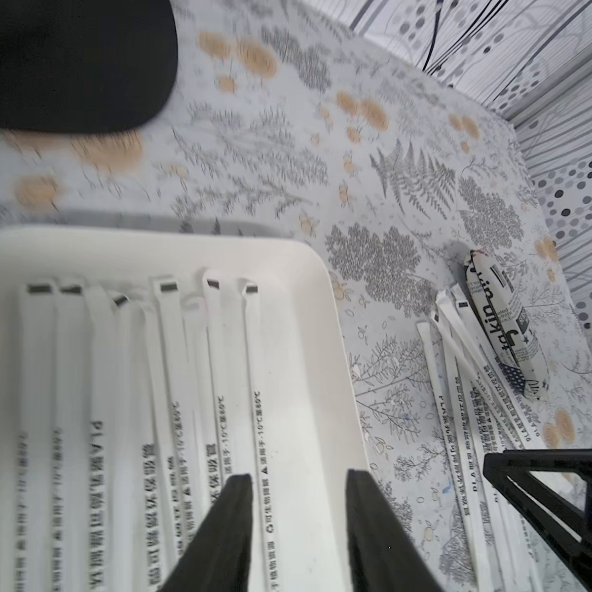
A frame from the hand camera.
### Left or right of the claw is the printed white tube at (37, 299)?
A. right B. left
B.

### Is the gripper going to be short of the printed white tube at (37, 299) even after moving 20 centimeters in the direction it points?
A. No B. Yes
A.

